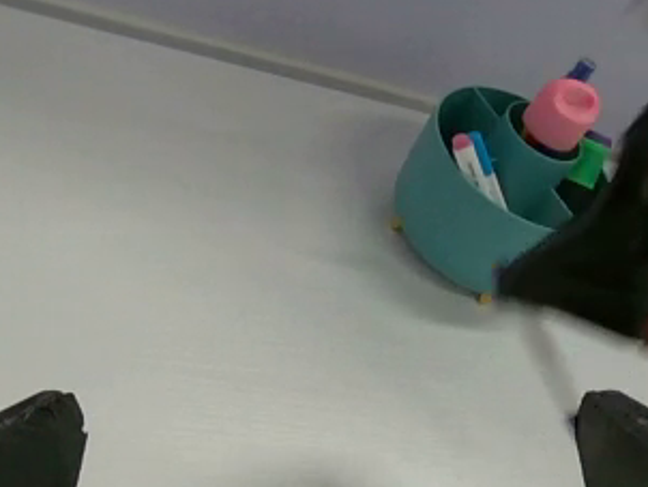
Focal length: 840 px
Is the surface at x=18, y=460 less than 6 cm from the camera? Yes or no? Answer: No.
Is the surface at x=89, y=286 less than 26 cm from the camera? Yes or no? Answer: No.
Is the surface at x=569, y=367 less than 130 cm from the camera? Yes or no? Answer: Yes.
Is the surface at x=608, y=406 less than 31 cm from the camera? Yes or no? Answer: Yes.
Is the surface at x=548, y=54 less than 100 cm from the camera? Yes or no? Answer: Yes.
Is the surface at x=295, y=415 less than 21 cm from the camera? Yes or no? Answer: No.
